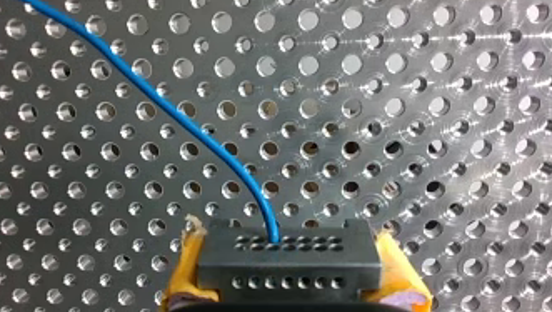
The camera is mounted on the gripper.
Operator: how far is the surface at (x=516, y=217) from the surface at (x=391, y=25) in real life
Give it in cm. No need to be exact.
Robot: 11 cm
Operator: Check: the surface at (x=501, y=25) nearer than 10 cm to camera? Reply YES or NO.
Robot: NO
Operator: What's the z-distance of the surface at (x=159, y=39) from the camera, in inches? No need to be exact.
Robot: 9 in
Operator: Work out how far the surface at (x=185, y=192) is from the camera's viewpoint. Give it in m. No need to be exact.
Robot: 0.26 m
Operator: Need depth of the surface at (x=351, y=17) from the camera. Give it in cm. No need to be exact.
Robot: 23 cm
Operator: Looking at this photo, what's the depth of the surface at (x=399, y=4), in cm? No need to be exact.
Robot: 23 cm
